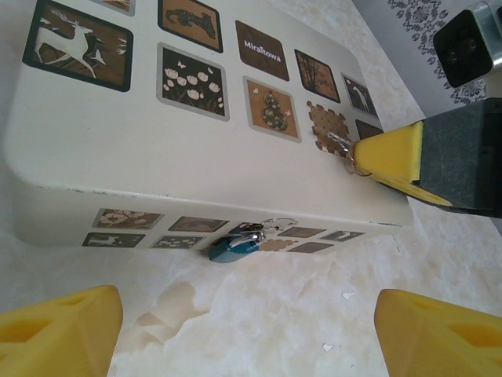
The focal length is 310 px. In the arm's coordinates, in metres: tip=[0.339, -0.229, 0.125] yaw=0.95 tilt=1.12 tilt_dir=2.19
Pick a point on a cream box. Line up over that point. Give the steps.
Cream box: at (157, 149)
Where the gripper would land: (139, 338)
Offset right in the picture: about -0.030 m, after correcting for the viewing angle (in raw pixels, the point is right of the landing spot)
Offset up in the picture: about 0.062 m
Picture right, in the arm's axes = (cos(yaw), sin(yaw)) = (cos(0.95), sin(0.95)) = (0.582, 0.813)
Picture up, in the arm's axes = (-sin(yaw), cos(yaw)) = (-0.813, 0.582)
Move = offset right * picture right + offset up * picture up = -0.030 * (0.582, 0.813) + 0.062 * (-0.813, 0.582) = (-0.068, 0.012) m
Target = tip + move = (0.339, -0.229) + (-0.068, 0.012) = (0.271, -0.217) m
Length of the move = sqrt((-0.068)^2 + 0.012^2) = 0.069 m
Lined up to begin with (within 0.02 m)? 0.069 >= 0.02, so no
